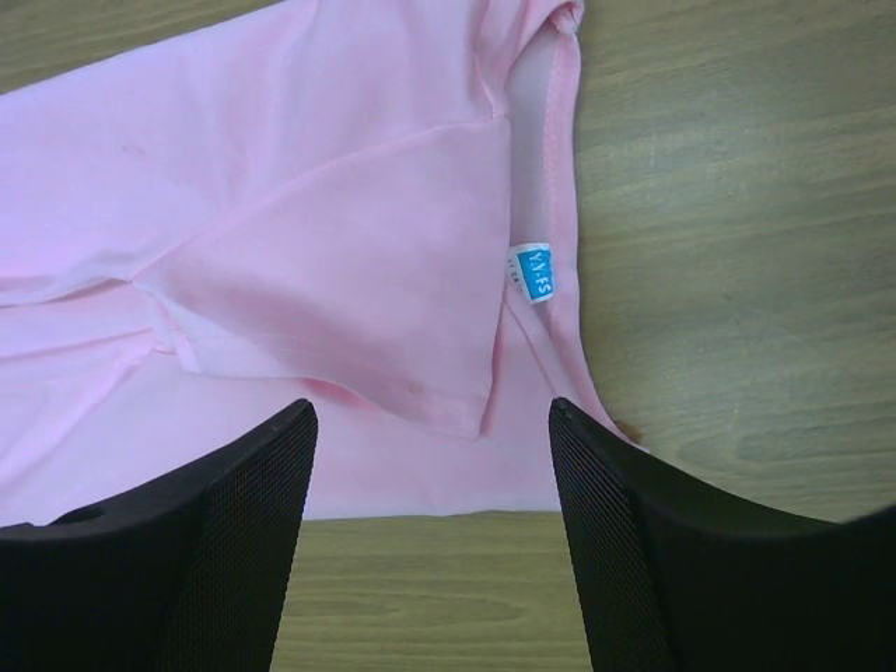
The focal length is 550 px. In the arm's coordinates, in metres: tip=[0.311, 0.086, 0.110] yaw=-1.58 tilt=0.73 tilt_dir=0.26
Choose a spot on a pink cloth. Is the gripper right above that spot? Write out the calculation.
Pink cloth: at (266, 209)
Going straight down, the gripper lands at: (488, 345)
Gap right in the picture ≈ -0.103 m
Gap up in the picture ≈ 0.062 m
Picture right, in the arm's axes = (cos(yaw), sin(yaw)) = (cos(-1.58), sin(-1.58)) = (-0.009, -1.000)
Picture up, in the arm's axes = (-sin(yaw), cos(yaw)) = (1.000, -0.009)
Move = gap right × picture right + gap up × picture up = -0.103 × (-0.009, -1.000) + 0.062 × (1.000, -0.009) = (0.063, 0.102) m
New position = tip + move = (0.311, 0.086) + (0.063, 0.102) = (0.374, 0.188) m
Length of the move = √(0.063² + 0.102²) = 0.120 m
Lined up (within 0.02 m)? 0.120 ≥ 0.02, so no
